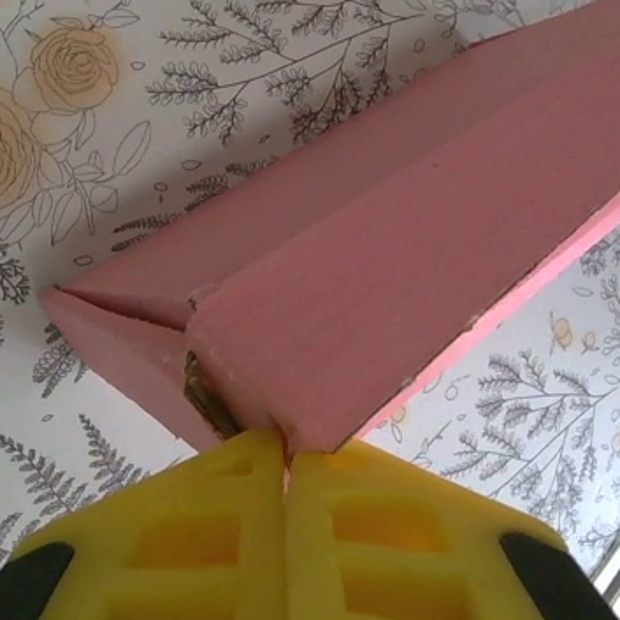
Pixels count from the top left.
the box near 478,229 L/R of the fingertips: right
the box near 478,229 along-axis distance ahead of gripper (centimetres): 2.9
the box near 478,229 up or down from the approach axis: up
